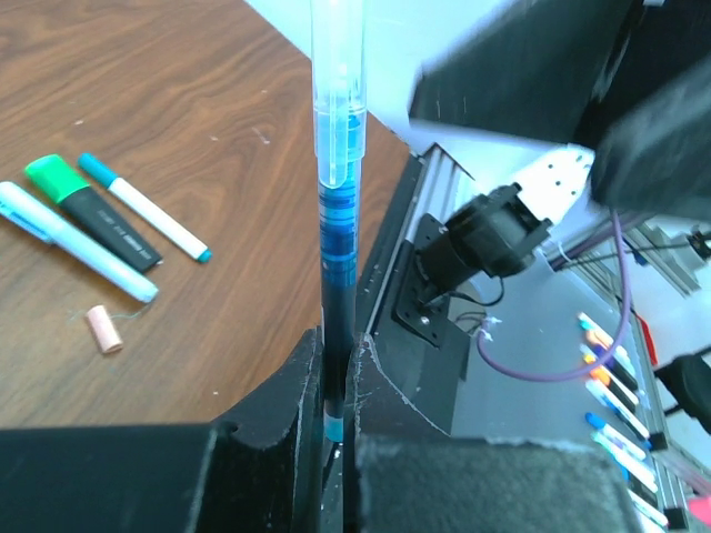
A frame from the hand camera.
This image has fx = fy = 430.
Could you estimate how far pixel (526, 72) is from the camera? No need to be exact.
about 0.13 m
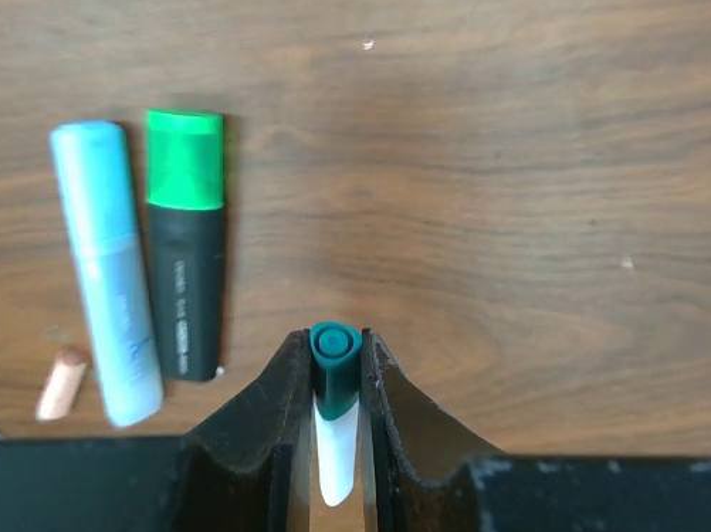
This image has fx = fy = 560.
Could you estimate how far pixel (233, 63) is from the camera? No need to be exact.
about 0.19 m
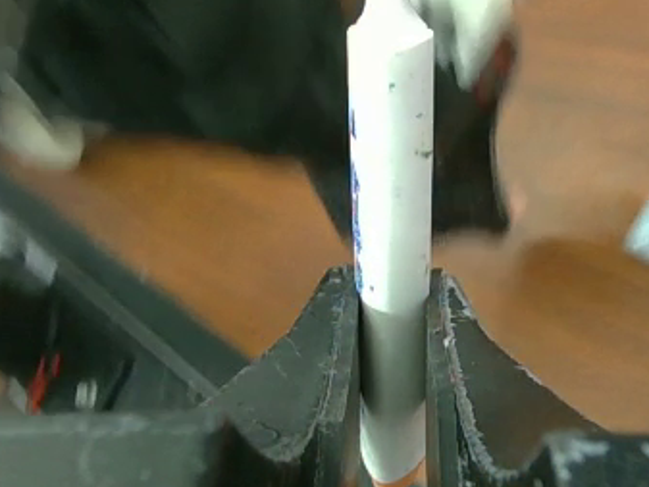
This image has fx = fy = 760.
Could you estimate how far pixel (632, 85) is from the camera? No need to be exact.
about 0.37 m
